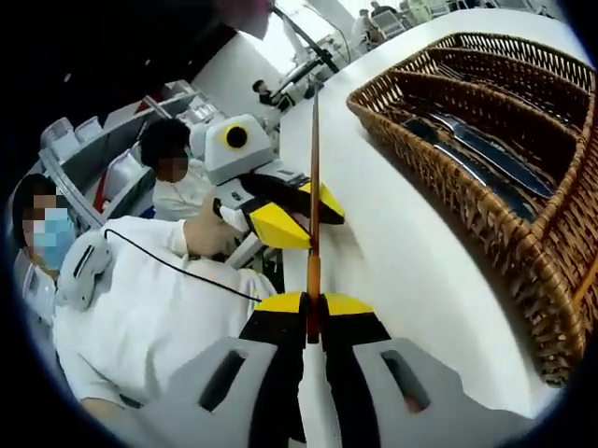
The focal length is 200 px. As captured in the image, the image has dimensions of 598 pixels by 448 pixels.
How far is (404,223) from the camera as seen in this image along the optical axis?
138 millimetres

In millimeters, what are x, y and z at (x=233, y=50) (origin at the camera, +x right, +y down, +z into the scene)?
(-1501, -3053, 2716)

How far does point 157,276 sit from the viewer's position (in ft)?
0.782

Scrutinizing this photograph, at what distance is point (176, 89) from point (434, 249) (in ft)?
12.872

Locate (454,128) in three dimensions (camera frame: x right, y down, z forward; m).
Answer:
(0.130, -0.072, 0.133)

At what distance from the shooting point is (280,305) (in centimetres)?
9.4

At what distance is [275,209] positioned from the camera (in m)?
0.138

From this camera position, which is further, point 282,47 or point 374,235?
point 282,47

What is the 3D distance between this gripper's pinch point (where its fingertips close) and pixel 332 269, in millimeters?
33

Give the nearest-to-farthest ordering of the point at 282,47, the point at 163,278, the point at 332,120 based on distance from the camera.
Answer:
the point at 163,278
the point at 332,120
the point at 282,47

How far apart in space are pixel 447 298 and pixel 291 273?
142 millimetres

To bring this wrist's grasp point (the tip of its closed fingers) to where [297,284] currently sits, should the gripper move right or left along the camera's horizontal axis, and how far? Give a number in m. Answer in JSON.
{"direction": "left", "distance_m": 0.023}

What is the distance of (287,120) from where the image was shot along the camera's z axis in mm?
641

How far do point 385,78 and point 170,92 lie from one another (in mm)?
3811

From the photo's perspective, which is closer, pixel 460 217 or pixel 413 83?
pixel 460 217

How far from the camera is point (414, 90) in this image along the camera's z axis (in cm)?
18.8

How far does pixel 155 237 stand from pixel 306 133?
40.5cm

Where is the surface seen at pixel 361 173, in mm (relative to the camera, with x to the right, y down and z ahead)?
(55, -38, 208)

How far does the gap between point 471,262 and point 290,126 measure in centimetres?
56.9

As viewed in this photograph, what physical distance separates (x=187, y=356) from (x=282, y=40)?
13.659 feet

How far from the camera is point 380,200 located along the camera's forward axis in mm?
168

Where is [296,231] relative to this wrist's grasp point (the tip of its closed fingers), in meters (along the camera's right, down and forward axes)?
(-0.020, -0.040, -0.003)

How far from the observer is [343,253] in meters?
0.162

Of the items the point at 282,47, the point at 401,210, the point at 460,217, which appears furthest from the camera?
the point at 282,47

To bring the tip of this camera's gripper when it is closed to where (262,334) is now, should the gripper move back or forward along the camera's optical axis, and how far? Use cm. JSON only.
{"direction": "back", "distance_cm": 5.7}

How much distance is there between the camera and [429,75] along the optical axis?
139 mm

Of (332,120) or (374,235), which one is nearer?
(374,235)
